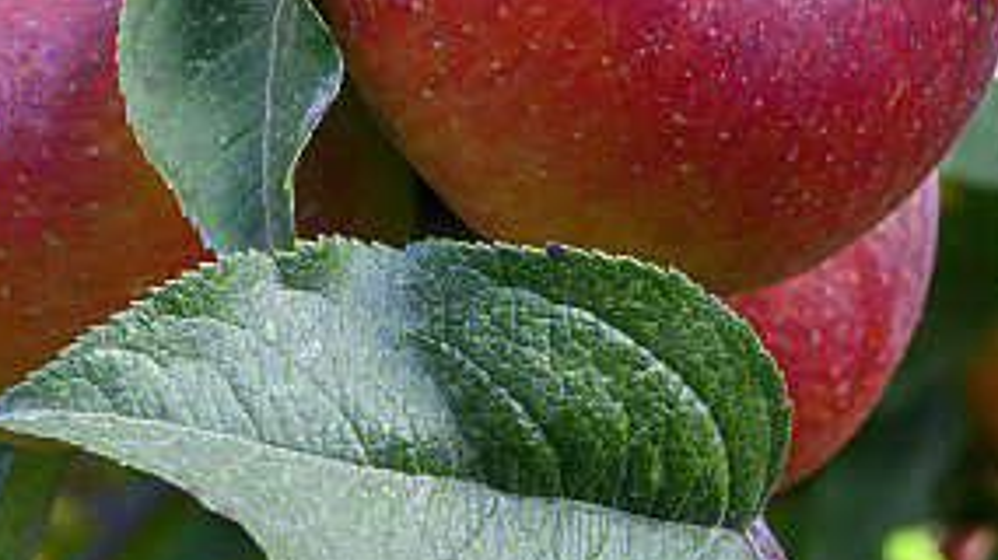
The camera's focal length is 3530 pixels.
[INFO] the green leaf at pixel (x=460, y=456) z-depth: 39.5 cm
